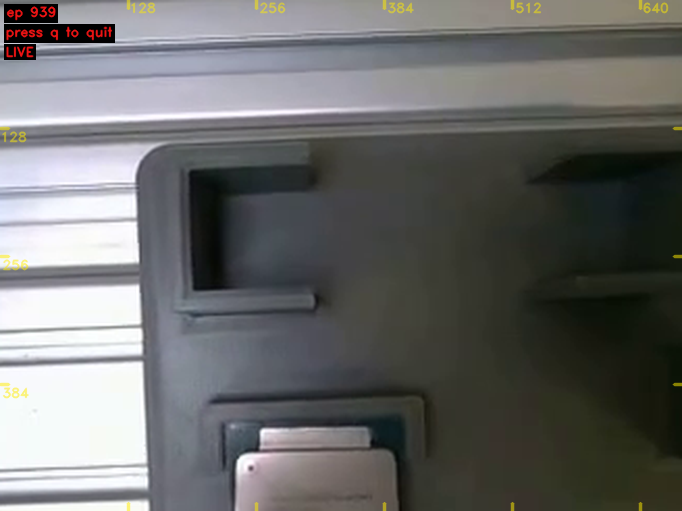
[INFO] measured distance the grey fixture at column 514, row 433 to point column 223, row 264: 3.6in
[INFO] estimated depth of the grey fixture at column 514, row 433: 8.7in
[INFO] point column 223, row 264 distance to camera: 8.8in
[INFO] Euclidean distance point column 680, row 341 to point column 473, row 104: 3.4in
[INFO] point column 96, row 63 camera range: 9.2in
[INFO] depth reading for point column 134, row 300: 8.9in
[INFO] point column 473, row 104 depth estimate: 9.2in
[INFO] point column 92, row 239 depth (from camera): 8.9in
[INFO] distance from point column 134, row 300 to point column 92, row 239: 0.8in
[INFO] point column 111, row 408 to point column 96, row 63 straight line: 3.8in
